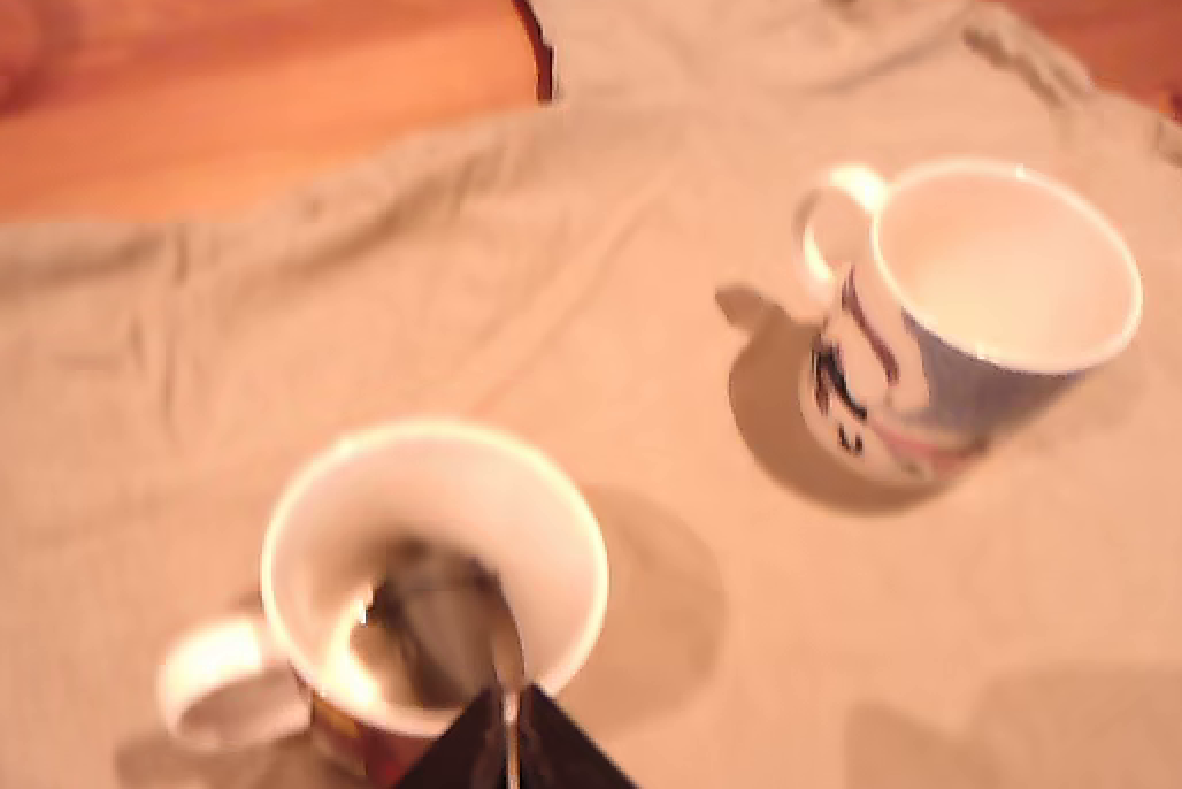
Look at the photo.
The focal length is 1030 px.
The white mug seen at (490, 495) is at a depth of 0.272 m.
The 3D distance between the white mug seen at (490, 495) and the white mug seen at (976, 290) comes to 0.201 m.
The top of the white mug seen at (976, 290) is 0.078 m above the tabletop.
